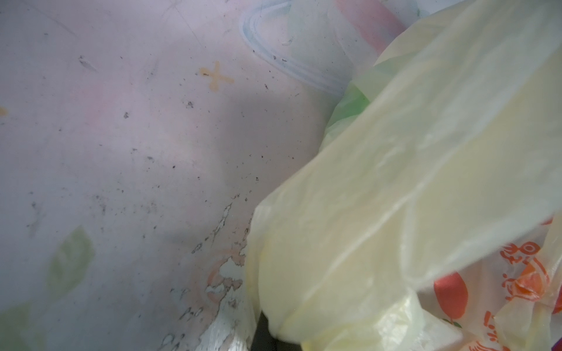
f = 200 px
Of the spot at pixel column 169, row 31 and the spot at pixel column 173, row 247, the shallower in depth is the spot at pixel column 173, row 247.
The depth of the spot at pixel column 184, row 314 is 11.3 centimetres.
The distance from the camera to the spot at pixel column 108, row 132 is 11.4 centimetres.
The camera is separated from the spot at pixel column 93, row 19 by 12.1 centimetres.
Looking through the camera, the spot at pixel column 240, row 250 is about 13.0 centimetres away.
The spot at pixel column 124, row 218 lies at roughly 11.0 centimetres from the camera.
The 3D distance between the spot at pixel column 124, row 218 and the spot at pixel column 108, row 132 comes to 4.8 centimetres.
